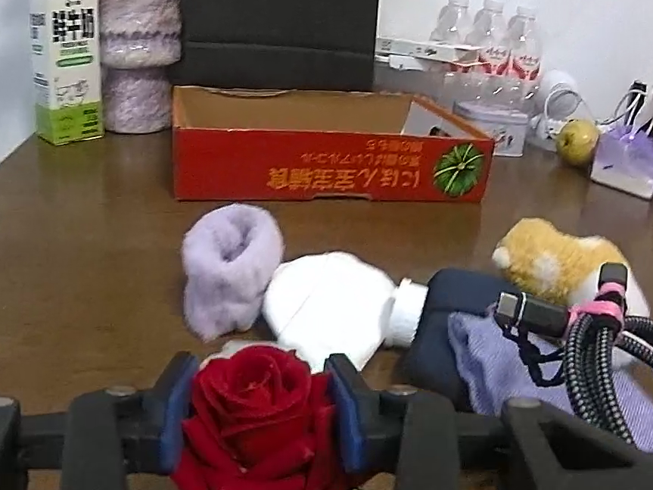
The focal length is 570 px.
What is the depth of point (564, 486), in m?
0.063
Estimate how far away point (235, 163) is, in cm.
52.2
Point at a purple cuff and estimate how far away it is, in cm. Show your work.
Pixel: (231, 270)
Edges: (183, 273), (276, 270)
Span in pixels = sqrt((276 - 183)^2 + (273 - 270)^2) = 93 px
Real span: about 5.6 cm
Distance from the camera = focal length * real span / span in pixels = 570 * 5.6 / 93 = 34.3 cm
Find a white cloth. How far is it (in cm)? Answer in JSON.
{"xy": [328, 306], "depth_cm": 33.5}
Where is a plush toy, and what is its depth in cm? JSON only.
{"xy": [566, 264], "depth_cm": 34.4}
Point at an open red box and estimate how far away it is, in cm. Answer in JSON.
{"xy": [328, 170], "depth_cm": 53.8}
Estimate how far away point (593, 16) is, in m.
0.824
